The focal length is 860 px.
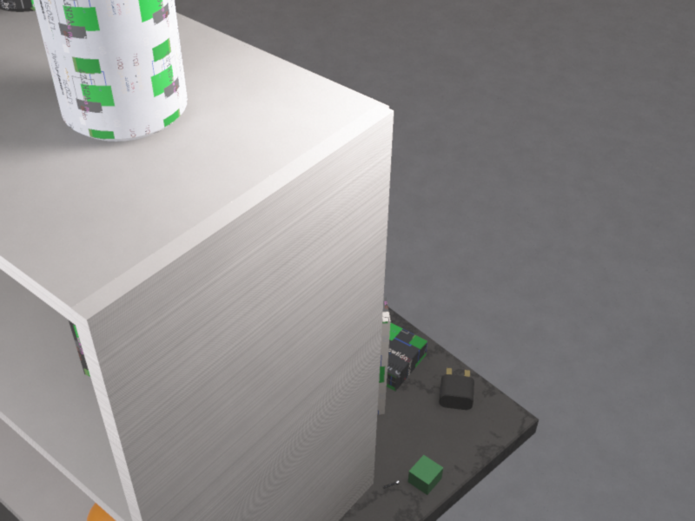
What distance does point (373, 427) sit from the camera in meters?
0.88

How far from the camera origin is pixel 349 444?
0.85m

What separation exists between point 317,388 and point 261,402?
3.07 inches

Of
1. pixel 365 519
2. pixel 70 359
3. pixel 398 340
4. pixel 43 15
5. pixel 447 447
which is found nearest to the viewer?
pixel 43 15

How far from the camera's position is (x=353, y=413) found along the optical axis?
82.1 centimetres

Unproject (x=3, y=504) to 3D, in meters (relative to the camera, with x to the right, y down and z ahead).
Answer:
(-0.368, 0.262, 0.927)

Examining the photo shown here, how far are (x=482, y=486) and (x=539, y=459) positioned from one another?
6.10 inches

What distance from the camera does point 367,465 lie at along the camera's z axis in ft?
3.00

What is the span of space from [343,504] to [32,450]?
35.4 centimetres

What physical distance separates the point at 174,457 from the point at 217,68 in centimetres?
29.7

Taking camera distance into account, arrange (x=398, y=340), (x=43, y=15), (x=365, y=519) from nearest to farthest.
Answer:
1. (x=43, y=15)
2. (x=365, y=519)
3. (x=398, y=340)

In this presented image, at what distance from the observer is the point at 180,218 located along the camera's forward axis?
53.8 cm

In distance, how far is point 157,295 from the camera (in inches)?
20.10

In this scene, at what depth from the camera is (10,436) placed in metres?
0.98

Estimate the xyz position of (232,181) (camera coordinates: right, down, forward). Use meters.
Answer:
(-0.075, -0.051, 0.566)

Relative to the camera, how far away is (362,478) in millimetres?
919

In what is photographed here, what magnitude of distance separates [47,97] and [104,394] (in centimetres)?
24.8

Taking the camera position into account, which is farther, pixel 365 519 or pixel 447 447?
pixel 447 447

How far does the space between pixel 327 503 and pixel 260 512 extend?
13.1 cm

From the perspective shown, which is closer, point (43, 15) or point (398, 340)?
point (43, 15)

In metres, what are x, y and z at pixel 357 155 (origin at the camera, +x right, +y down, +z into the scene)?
(0.007, -0.075, 0.619)

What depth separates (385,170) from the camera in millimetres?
660
